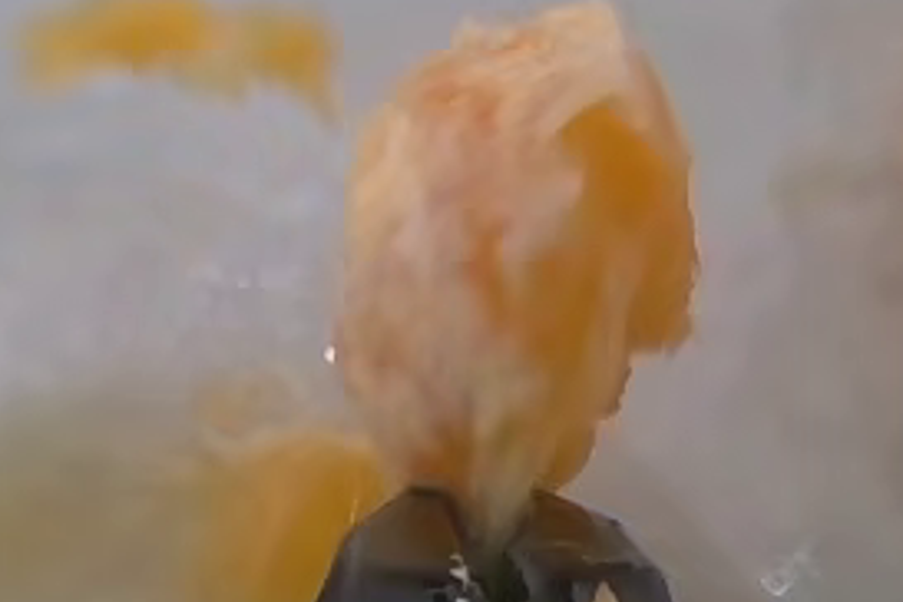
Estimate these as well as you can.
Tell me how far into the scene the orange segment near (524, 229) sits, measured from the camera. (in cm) The depth of the orange segment near (524, 229) is 8.7 cm.
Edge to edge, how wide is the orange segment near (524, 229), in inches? Side to side, the width of the orange segment near (524, 229) is about 1.3 in.
